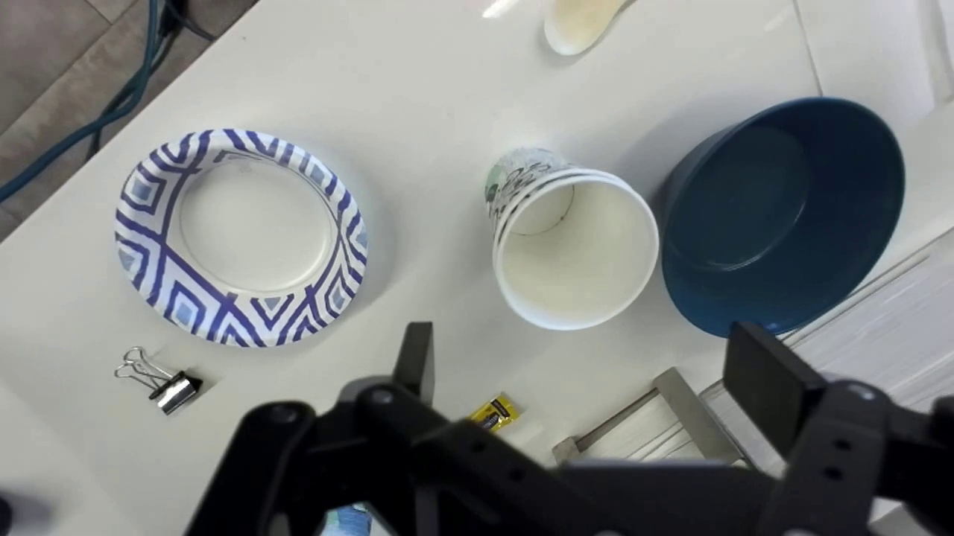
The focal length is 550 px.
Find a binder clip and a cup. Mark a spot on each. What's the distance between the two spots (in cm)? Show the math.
Binder clip: pixel (174, 388), depth ≈ 40.9 cm
Cup: pixel (571, 218), depth ≈ 40.3 cm
Offset across the image ≈ 32.2 cm
Depth offset = 40.9 − 40.3 = 0.6 cm
Straight-line distance = √(offset across the image² + depth offset²) = √(32.2² + 0.6²) = 32.2 cm
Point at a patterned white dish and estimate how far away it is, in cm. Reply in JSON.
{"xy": [236, 310], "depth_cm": 38.5}
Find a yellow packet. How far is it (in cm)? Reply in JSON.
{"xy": [498, 414], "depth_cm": 48.5}
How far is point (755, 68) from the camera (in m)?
0.386
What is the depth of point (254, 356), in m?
0.424
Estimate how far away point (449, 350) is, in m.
0.453
